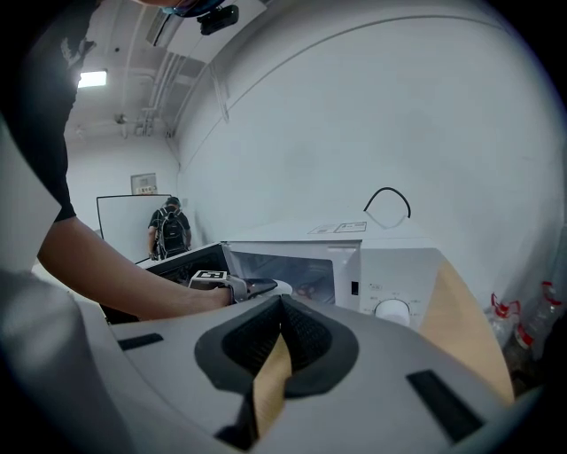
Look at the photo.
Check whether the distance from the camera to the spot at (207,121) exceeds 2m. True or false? false
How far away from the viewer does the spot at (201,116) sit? 1.214m
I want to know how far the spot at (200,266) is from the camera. 0.291m
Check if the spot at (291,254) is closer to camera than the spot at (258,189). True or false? true
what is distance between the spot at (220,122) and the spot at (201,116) 0.549m
